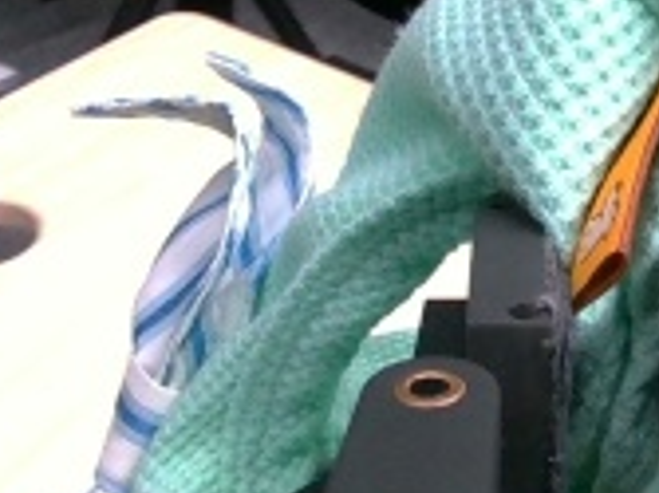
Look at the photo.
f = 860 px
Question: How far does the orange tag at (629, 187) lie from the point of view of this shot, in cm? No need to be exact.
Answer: 9 cm

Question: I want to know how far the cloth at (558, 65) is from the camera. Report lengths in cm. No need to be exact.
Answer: 9 cm

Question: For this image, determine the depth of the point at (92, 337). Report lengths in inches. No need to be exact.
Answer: 17 in

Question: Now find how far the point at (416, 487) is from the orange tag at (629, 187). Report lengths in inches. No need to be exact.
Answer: 2 in

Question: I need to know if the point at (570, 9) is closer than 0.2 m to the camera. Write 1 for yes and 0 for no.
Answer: 1

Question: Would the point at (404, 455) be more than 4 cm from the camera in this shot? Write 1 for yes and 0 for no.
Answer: 1

